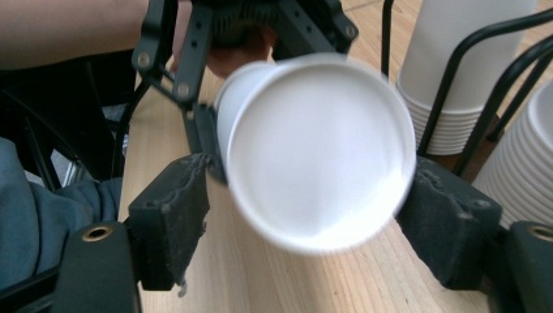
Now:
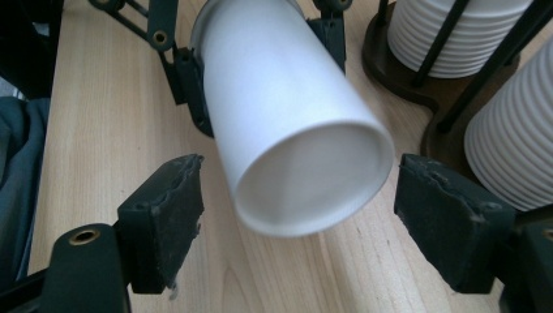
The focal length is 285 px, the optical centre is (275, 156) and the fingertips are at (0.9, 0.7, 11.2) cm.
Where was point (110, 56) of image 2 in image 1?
[168, 145]
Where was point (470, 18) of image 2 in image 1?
[446, 114]
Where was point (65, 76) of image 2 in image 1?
[133, 162]
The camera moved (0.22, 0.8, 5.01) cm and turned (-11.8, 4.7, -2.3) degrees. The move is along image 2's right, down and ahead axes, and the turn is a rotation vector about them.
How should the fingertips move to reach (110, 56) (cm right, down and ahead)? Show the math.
In image 1: (168, 145)
Lens distortion: small
Without the rotation = (168, 145) rotated by (11.8, -4.7, 2.3) degrees = (138, 78)
Disparity in x = 138 − 110 = 28 px
Pixels from centre = 138 − 275 = -137 px
Depth = (focal length × move right − pixels from centre × move ahead) ÷ disparity = (285 × 0.22 − (-137) × 5.01) ÷ 28 = (62.7 − (-686.37)) ÷ 28 = 749.07 ÷ 28 = 26.8 cm
Right of the camera ≈ -15.8 cm
Down from the camera ≈ -9.5 cm
From the fingertips = (right, down, depth) − fingertips = (-15.8, -9.5, 26.8) − (0.9, 0.7, 11.2) = (-16.7, -10.2, 15.6) cm
Would the fingertips close on that exact spot? no
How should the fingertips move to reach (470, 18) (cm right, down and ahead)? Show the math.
In image 1: (446, 114)
Lens distortion: small
Without the rotation = (446, 114) rotated by (11.8, -4.7, 2.3) degrees = (426, 61)
Disparity in x = 426 − 470 = -44 px
Pixels from centre = 426 − 275 = 151 px
Depth = (focal length × move right − pixels from centre × move ahead) ÷ disparity = (285 × 0.22 − 151 × 5.01) ÷ (-44) = (62.7 − 756.51) ÷ (-44) = -693.81 ÷ (-44) = 15.8 cm
Right of the camera = (x − centre x) × depth ÷ focal length = (470 − 275) × 15.8 ÷ 285 = 10.8 cm
Down from the camera = (y − centre y) × depth ÷ focal length = (18 − 156) × 15.8 ÷ 285 = -7.7 cm
From the fingertips = (right, down, depth) − fingertips = (10.8, -7.7, 15.8) − (0.9, 0.7, 11.2) = (9.9, -8.4, 4.6) cm
Would the fingertips close on that exact spot? no
